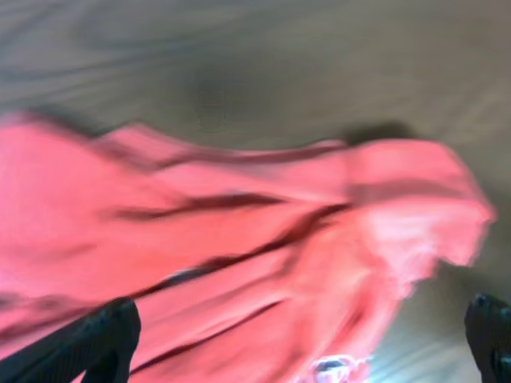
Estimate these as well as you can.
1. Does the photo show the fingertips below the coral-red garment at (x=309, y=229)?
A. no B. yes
B
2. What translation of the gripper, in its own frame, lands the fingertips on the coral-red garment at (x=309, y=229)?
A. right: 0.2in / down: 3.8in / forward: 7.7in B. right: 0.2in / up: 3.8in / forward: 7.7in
A
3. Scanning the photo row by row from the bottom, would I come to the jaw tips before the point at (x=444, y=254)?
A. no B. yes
B
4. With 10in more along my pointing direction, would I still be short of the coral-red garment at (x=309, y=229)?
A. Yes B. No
B
